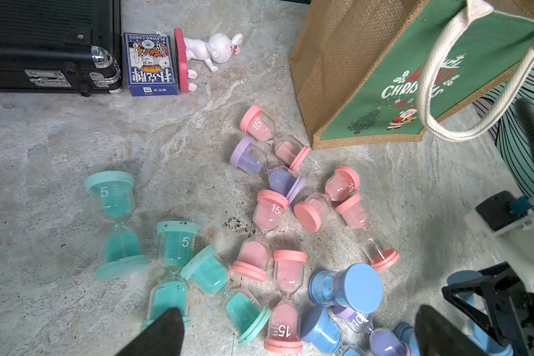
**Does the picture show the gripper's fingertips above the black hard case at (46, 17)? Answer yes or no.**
No.

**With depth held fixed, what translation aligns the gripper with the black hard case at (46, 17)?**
282 mm left, then 126 mm up.

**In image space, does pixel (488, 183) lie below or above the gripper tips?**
Above.

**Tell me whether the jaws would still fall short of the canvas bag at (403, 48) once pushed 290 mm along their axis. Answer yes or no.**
No.

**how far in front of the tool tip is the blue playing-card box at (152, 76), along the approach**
285 mm.

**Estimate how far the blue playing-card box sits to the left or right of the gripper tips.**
201 mm left.

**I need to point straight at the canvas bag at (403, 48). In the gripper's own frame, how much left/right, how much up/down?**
105 mm right, then 94 mm up.

